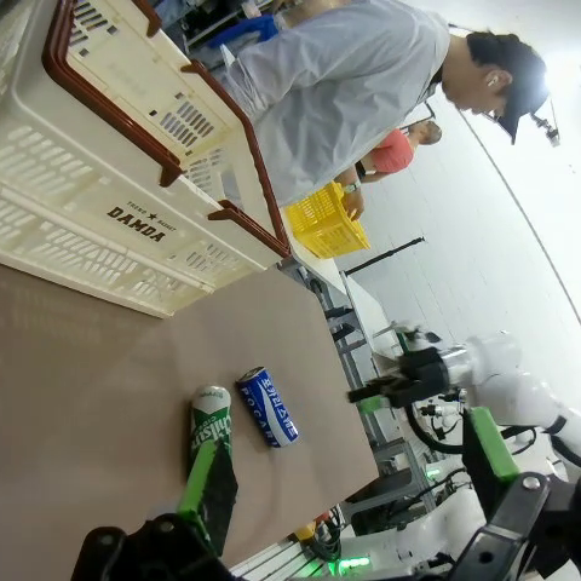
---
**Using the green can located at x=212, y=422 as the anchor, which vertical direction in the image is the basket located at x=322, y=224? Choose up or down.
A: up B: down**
A

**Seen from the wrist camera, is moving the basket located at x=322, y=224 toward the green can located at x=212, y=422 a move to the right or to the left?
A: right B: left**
B

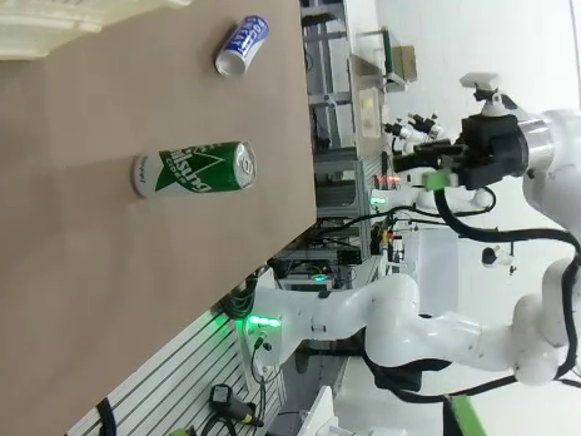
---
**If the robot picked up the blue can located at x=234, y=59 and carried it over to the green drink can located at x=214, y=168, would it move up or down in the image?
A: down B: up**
A

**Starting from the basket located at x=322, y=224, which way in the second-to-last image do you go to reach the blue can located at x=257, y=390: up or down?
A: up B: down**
B

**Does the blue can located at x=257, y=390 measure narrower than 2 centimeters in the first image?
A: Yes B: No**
B

